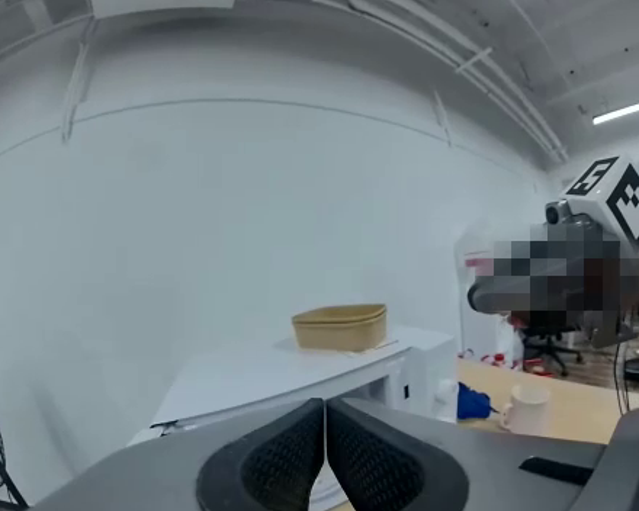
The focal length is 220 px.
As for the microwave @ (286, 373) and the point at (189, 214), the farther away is the point at (189, 214).
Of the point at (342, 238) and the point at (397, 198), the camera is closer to the point at (342, 238).
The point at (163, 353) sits thirty inches from the camera.
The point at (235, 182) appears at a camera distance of thirty-nine inches.
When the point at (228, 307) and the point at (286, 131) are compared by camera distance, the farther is the point at (286, 131).
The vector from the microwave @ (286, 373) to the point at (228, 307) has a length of twenty-eight inches.
